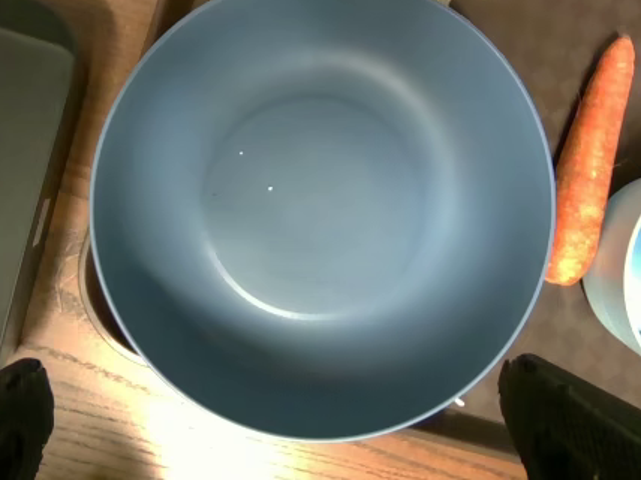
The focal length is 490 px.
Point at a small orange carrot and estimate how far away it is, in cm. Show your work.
Location: (584, 172)
Opposite edges: (561, 284), (611, 46)
Size in pixels = √((611 − 561)² + (284 − 46)²) = 243 px
Physical size ≈ 12.8 cm
Depth = focal length × physical size / size in pixels = 490 × 12.8 / 243 = 25.8 cm
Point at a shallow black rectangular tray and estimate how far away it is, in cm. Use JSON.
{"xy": [5, 106], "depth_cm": 23.8}
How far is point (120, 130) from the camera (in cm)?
20.8
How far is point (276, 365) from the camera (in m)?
0.243
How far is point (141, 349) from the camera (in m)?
0.206
